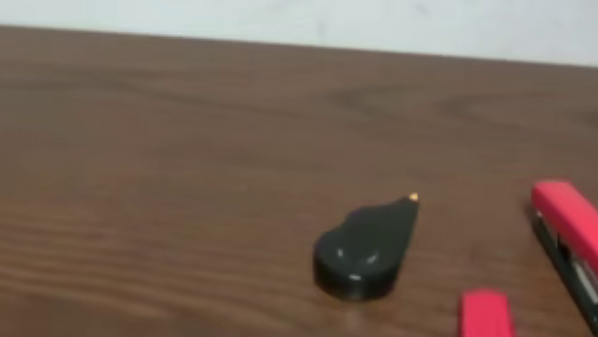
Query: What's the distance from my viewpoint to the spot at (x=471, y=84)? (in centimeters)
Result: 55.4 centimeters
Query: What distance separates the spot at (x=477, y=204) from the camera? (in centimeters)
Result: 41.3 centimeters
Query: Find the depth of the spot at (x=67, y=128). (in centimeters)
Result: 48.1 centimeters
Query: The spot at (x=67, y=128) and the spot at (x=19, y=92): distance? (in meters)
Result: 0.079 meters
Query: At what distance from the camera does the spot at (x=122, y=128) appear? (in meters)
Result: 0.482 meters
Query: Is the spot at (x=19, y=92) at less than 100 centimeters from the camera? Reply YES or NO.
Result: YES
